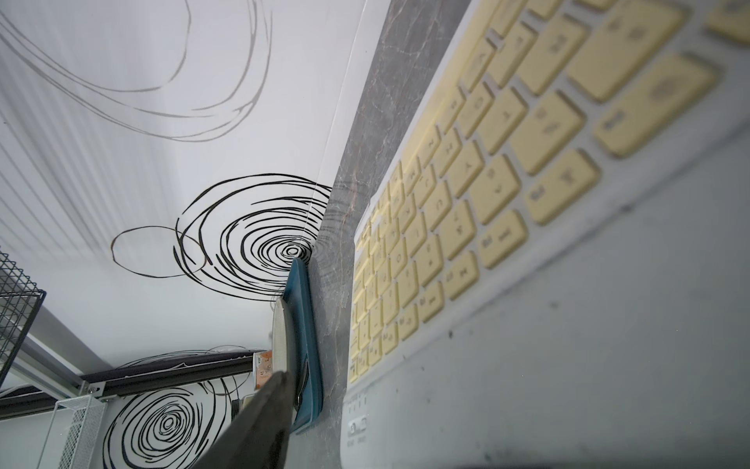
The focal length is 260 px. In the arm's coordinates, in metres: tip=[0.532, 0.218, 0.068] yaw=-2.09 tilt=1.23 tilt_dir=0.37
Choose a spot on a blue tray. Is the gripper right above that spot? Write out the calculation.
Blue tray: at (300, 300)
Going straight down, the gripper lands at: (449, 370)
Error right in the image ≈ -0.335 m
Error up in the image ≈ 0.007 m
Image right, in the arm's axes = (cos(yaw), sin(yaw)) = (cos(-2.09), sin(-2.09)) = (-0.496, -0.868)
Image up, in the arm's axes = (-sin(yaw), cos(yaw)) = (0.868, -0.496)
Move = error right × image right + error up × image up = -0.335 × (-0.496, -0.868) + 0.007 × (0.868, -0.496) = (0.172, 0.287) m
Target = tip + move = (0.532, 0.218) + (0.172, 0.287) = (0.704, 0.505) m
Distance to move = √(0.172² + 0.287²) = 0.335 m
Lined up (within 0.02 m)? 0.335 ≥ 0.02, so no
